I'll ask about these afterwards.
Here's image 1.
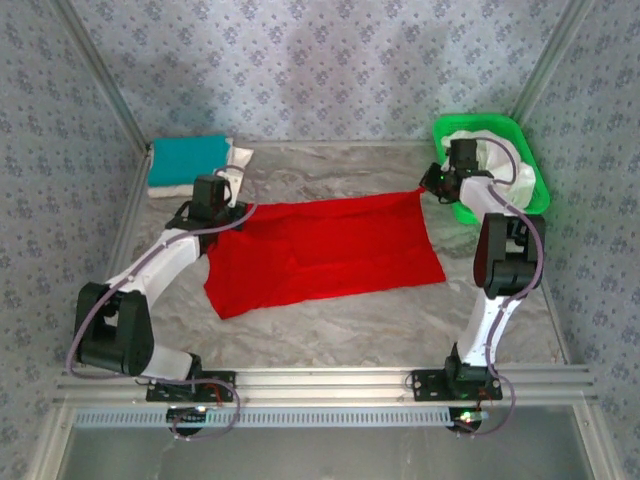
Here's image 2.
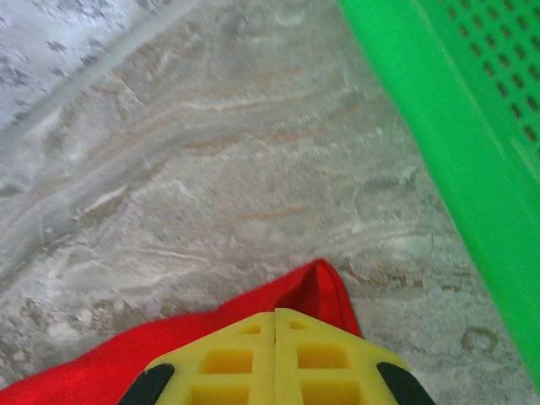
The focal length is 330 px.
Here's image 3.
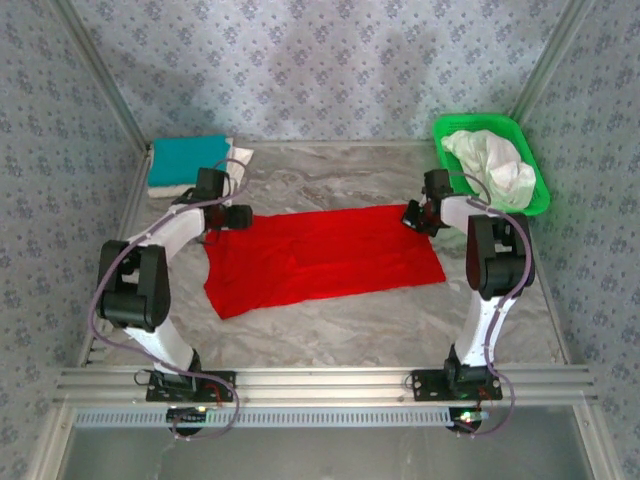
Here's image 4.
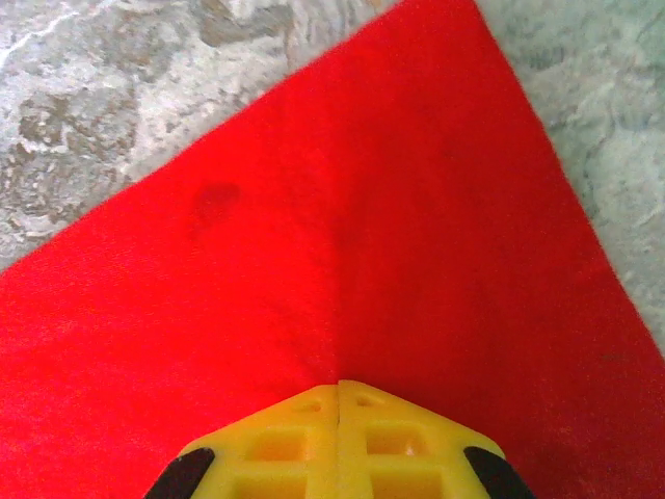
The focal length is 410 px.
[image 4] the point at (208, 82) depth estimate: 9.9 cm
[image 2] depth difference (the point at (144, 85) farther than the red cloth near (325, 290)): 8.6 cm
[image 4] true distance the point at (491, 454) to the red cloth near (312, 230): 5.3 cm
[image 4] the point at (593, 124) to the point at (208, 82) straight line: 8.3 cm
